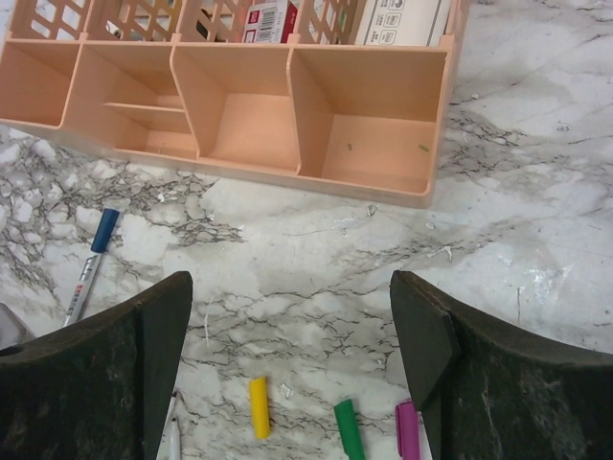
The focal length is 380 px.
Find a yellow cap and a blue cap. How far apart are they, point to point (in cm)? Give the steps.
Yellow cap: at (261, 419), depth: about 26.7 cm
Blue cap: at (109, 215), depth: about 33.4 cm
Gap in the image plane: about 20.6 cm
Depth gap = 33.4 - 26.7 = 6.7 cm
Straight-line distance = sqrt(gap in the image plane^2 + depth gap^2) = sqrt(20.6^2 + 6.7^2) = 21.7 cm
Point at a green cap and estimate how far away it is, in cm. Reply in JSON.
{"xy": [343, 411], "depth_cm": 24.9}
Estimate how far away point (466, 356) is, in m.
0.08
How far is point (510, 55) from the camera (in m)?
0.25
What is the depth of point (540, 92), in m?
0.24
